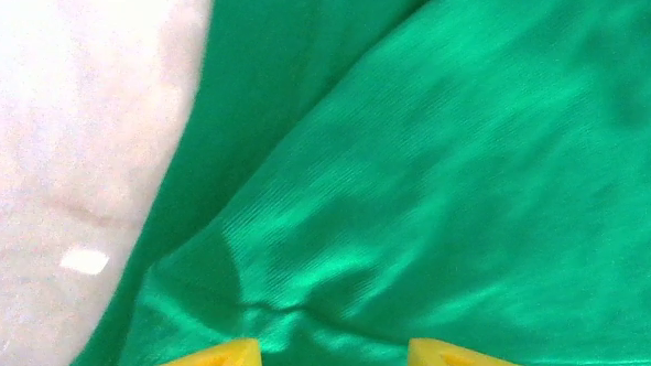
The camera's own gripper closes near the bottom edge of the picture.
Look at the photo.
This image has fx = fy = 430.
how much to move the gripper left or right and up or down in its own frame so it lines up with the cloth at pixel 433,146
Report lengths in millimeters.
22 millimeters right, then 40 millimeters up
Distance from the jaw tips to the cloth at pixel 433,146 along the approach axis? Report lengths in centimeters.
approx. 2.4 centimeters
